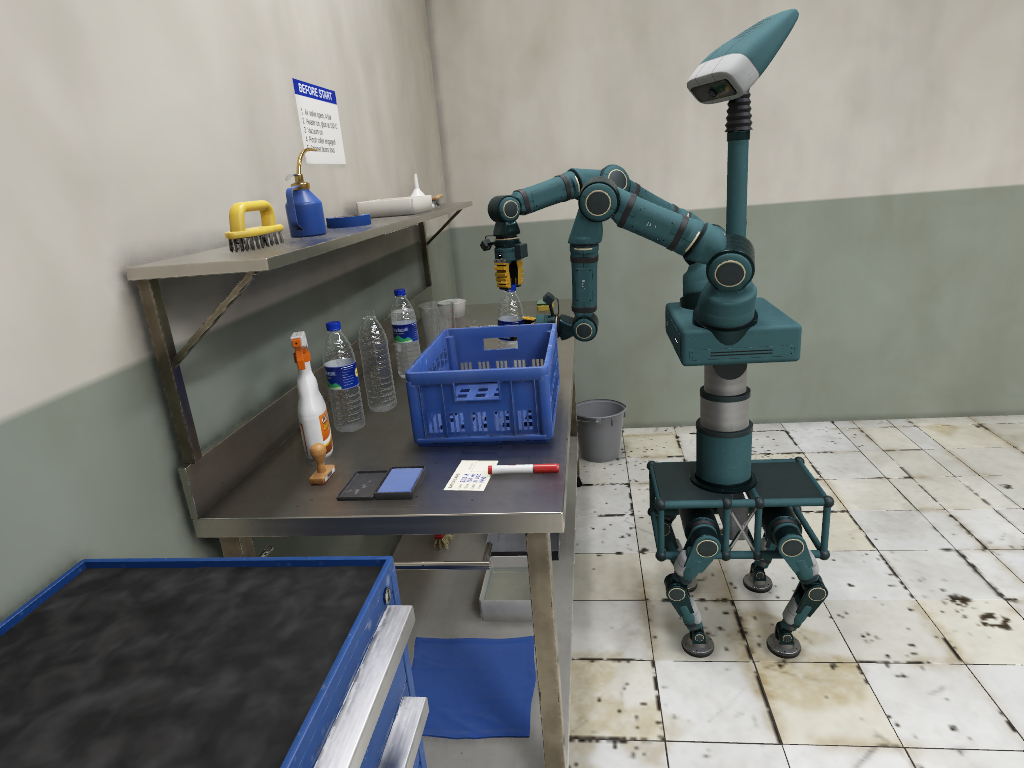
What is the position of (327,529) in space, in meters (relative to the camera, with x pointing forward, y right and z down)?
(1.135, -0.325, 0.256)

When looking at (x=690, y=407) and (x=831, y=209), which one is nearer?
(x=831, y=209)

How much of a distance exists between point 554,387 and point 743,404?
26.02 inches

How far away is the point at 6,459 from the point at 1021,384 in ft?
13.858

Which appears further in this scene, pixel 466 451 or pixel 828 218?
pixel 828 218

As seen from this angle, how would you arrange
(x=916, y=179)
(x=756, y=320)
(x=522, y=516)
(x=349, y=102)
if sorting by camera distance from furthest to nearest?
(x=916, y=179) → (x=349, y=102) → (x=756, y=320) → (x=522, y=516)

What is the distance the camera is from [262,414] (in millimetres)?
1395

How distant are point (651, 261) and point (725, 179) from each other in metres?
0.536

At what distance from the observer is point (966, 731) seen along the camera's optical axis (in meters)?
1.643

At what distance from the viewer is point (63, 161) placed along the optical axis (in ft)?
3.033

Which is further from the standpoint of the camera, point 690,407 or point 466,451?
point 690,407

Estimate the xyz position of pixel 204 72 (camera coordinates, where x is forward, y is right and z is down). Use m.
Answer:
(1.279, -0.611, -0.619)

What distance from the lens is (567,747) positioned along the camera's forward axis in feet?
4.560

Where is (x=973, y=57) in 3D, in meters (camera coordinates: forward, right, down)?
(2.970, 2.128, -1.505)

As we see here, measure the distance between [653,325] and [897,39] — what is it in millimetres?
1713

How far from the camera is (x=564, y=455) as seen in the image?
128.9cm

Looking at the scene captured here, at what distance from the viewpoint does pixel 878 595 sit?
2.166m

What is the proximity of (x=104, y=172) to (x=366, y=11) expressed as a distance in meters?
1.610

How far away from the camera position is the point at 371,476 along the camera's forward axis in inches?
49.68

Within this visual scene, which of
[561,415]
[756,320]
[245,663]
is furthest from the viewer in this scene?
[756,320]

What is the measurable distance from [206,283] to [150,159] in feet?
0.793

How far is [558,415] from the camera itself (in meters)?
1.503

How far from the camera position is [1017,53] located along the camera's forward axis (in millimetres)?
2947
